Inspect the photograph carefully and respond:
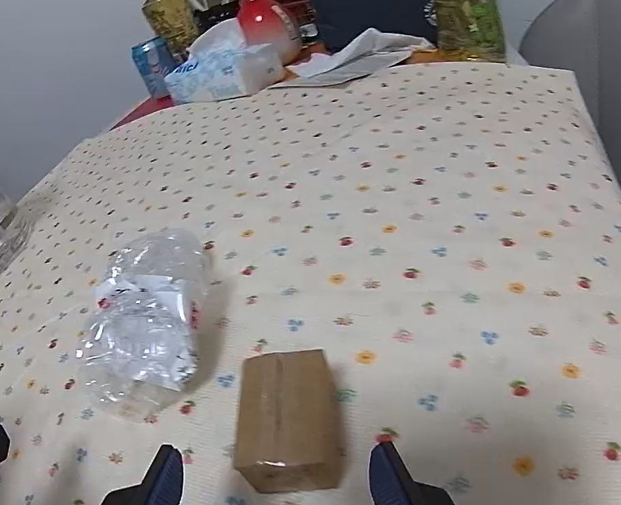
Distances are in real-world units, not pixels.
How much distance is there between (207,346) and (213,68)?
0.41 metres

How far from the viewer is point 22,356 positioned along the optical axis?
0.23m

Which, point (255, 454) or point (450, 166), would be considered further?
point (450, 166)

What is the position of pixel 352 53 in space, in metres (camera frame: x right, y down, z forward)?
(0.060, -0.271, 0.520)

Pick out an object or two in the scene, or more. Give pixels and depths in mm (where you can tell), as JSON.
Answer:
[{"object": "small brown cardboard box", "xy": [288, 421], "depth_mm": 127}, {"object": "flowered tablecloth", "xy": [444, 215], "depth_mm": 236}, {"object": "tissue pack", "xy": [226, 68], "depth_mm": 482}, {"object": "crushed clear plastic bottle", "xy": [147, 328]}]

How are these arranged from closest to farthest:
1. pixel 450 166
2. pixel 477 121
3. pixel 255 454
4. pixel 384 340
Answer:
1. pixel 255 454
2. pixel 384 340
3. pixel 450 166
4. pixel 477 121

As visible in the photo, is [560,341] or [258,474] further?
[560,341]

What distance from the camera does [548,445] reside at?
124 mm

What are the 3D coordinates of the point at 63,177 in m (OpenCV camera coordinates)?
(-0.338, -0.121, 0.511)

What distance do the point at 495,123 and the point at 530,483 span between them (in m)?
0.29

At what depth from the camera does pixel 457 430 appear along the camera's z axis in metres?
0.14

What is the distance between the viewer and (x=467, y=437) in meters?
0.14

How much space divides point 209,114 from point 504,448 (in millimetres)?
475

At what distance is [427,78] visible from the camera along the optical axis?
418mm

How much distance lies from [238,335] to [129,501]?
0.420 ft

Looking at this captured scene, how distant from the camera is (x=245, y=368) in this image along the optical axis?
147 mm

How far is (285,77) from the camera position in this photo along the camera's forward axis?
55.5 cm

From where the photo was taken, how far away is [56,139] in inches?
48.26
